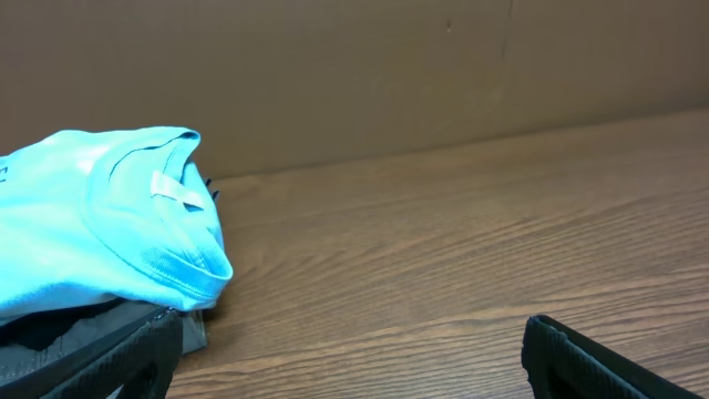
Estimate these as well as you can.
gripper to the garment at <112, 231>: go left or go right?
left
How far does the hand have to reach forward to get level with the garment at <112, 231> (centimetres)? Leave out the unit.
15.0
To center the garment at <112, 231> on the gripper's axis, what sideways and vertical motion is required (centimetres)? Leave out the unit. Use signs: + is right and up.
[-17.5, -6.1]
